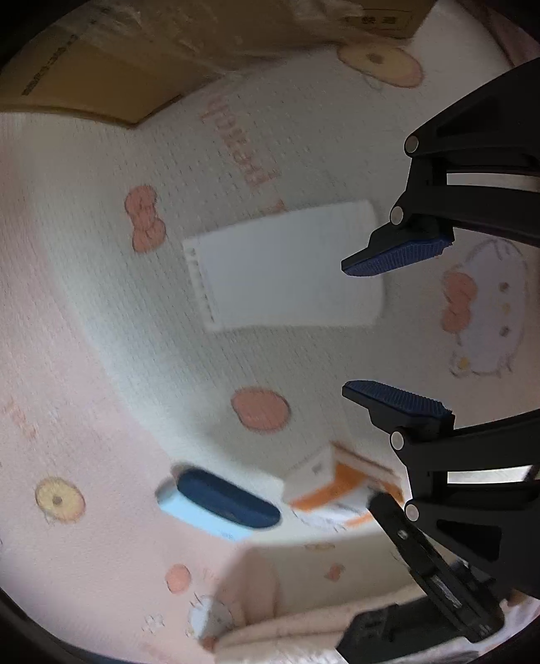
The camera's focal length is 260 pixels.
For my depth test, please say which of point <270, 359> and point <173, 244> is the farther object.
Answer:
Point <270, 359>
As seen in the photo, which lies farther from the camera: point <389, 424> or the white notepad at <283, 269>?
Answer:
The white notepad at <283, 269>
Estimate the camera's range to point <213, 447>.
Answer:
266 mm
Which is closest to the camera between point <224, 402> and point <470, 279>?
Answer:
Point <470, 279>
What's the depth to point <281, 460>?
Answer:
262 mm
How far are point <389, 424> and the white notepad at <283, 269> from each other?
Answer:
128 mm
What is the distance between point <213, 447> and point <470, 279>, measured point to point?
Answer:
306 mm
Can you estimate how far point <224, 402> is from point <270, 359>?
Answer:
69 mm
